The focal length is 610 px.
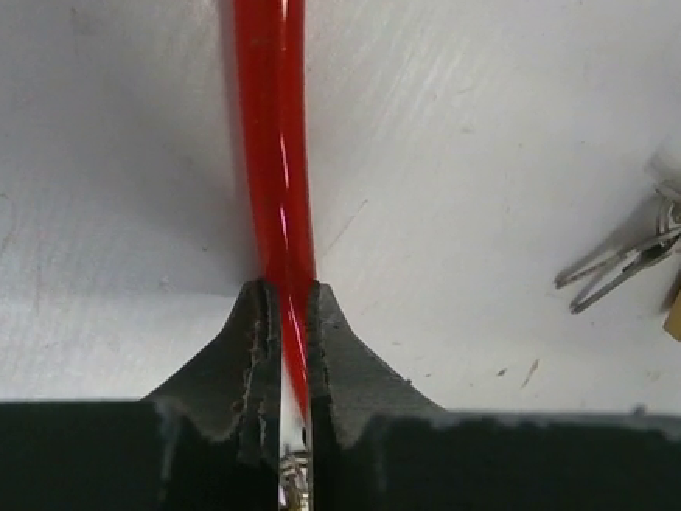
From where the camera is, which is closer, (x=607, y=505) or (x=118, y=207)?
(x=607, y=505)

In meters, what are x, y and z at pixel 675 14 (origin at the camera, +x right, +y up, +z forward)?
(0.086, 0.062, 0.159)

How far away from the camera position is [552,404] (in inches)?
10.46

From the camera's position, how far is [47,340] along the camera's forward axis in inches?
5.39

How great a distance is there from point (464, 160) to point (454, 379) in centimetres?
9.2

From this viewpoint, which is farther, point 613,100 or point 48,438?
point 613,100

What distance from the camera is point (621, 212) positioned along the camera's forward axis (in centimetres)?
20.1

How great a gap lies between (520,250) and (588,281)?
43 mm

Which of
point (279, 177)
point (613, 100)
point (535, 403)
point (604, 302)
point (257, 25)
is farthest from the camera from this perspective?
point (535, 403)

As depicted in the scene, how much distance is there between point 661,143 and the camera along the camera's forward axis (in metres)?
0.189

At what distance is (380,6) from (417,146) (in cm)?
3.8

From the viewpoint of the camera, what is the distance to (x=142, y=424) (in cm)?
3.3

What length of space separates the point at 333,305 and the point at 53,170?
6.1cm

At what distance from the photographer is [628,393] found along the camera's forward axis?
291 mm

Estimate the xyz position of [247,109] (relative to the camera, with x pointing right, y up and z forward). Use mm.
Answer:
(-19, 29, 121)

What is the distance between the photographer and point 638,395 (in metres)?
0.298

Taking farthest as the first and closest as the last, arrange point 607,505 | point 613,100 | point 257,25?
point 613,100 → point 257,25 → point 607,505

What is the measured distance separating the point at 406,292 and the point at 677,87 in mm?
96

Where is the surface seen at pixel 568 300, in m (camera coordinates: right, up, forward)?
(0.079, -0.016, 0.220)

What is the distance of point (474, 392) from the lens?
23.2 cm

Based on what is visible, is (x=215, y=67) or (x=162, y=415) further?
(x=215, y=67)

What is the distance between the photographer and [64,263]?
4.98 inches

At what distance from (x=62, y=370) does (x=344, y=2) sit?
106 millimetres
